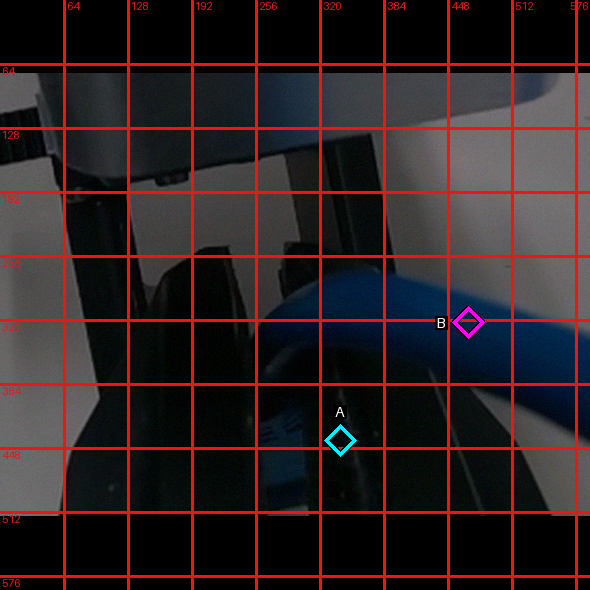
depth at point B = 6.3 cm
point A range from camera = 7.1 cm
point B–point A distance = 1.6 cm
